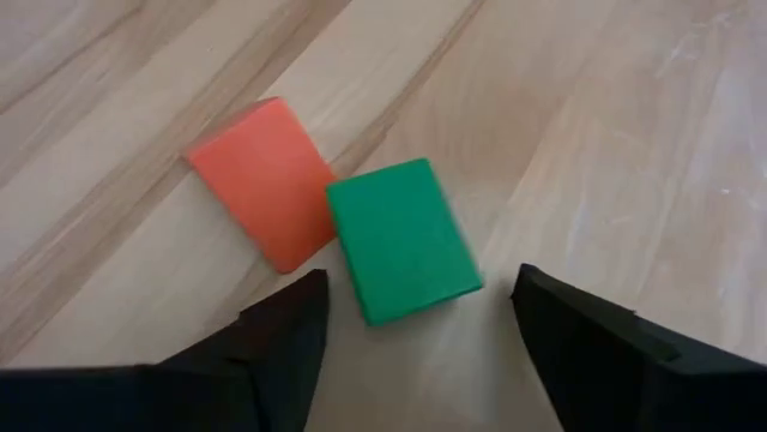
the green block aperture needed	28 millimeters
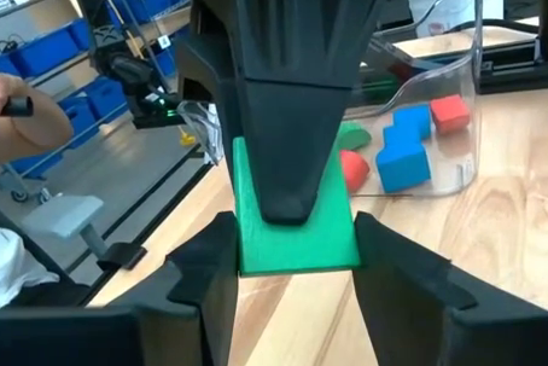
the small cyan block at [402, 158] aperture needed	37 millimeters
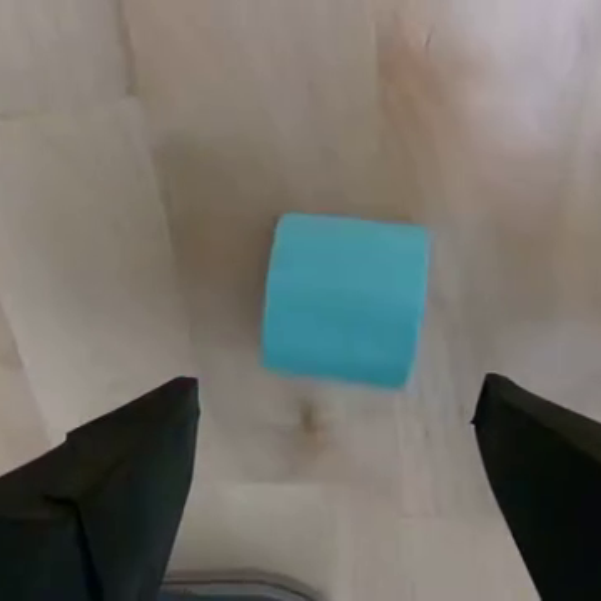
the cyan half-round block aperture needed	29 millimeters
